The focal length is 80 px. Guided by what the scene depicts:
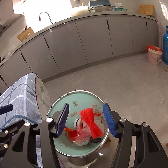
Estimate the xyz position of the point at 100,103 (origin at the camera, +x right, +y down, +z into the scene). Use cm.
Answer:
(5.1, 6.0, 23.5)

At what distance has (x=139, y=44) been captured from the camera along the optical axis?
1003 millimetres

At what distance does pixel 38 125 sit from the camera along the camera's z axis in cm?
6.5

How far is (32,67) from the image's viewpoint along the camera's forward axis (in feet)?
3.33

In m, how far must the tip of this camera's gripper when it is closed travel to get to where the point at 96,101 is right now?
0.14

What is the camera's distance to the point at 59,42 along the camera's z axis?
883 mm

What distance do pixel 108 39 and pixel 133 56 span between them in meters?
0.55

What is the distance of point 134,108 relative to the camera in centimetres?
55.5

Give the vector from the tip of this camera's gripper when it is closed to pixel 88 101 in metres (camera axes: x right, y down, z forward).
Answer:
(0.013, 0.027, 0.173)

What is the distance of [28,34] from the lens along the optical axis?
0.99 metres

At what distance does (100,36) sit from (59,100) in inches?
38.42

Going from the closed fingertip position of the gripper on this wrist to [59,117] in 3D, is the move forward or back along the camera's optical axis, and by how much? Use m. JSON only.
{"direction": "back", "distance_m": 0.050}

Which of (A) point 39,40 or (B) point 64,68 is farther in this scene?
(B) point 64,68

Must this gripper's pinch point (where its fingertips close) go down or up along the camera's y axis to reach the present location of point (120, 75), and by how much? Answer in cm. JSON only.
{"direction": "up", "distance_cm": 13.9}

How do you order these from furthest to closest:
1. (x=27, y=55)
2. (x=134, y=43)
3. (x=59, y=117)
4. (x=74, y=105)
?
(x=134, y=43), (x=27, y=55), (x=74, y=105), (x=59, y=117)

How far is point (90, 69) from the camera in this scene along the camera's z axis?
1.15m

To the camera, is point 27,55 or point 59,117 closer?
point 59,117

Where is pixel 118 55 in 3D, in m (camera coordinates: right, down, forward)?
(0.532, -0.445, 1.118)

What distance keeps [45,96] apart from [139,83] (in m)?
0.91

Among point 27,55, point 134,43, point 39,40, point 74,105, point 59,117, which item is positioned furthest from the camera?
point 134,43

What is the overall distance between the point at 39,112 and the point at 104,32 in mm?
1091

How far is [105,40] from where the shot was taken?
0.94m

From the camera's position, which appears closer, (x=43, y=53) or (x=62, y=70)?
(x=43, y=53)

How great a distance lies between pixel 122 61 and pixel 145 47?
2.105ft

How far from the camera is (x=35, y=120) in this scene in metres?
0.20

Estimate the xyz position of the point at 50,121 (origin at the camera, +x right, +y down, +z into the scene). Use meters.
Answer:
(-0.034, 0.037, 0.068)

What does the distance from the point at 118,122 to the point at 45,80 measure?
1.32 metres
